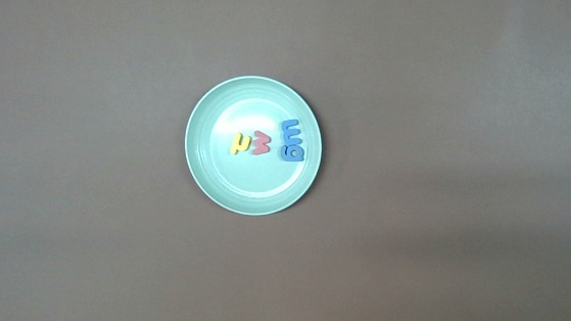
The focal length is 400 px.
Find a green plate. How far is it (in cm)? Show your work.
Pixel: (230, 179)
Opposite edges: (253, 76), (253, 215)
Size in pixels = 215 - 76 = 139 px
Physical size ≈ 20.0 cm
Distance from the camera = focal length × physical size / size in pixels = 400 × 20.0 / 139 = 57.6 cm
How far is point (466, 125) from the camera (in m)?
0.58
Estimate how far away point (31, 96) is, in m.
0.60
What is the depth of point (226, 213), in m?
0.62
